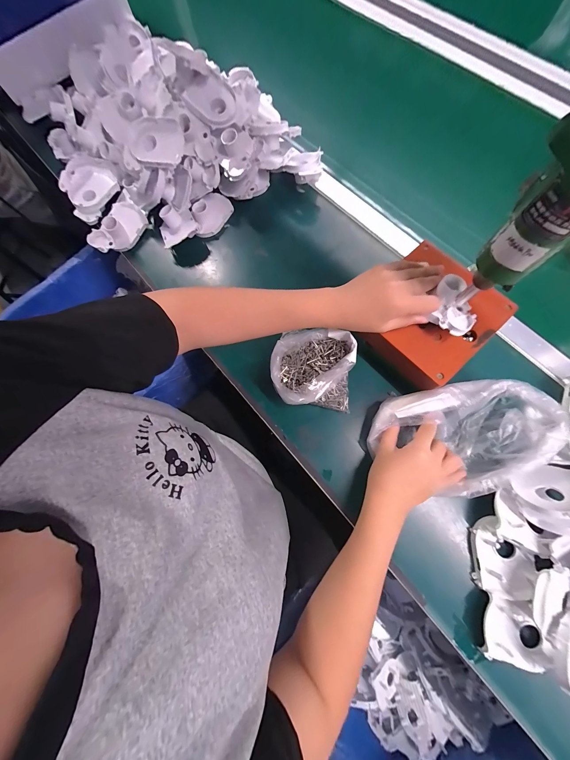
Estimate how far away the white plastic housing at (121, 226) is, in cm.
48.2
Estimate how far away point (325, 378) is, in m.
0.341
